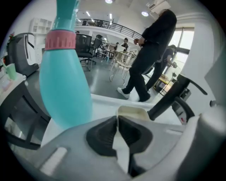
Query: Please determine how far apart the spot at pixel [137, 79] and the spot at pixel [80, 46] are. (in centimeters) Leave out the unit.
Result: 156.7
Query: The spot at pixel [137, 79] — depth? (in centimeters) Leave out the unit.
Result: 60.5
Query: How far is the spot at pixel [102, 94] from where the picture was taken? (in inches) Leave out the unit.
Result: 34.2
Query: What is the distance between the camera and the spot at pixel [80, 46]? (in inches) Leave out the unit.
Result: 39.8
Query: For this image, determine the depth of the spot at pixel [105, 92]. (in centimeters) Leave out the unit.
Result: 92.6
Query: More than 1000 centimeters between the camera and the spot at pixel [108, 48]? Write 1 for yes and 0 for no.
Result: 0
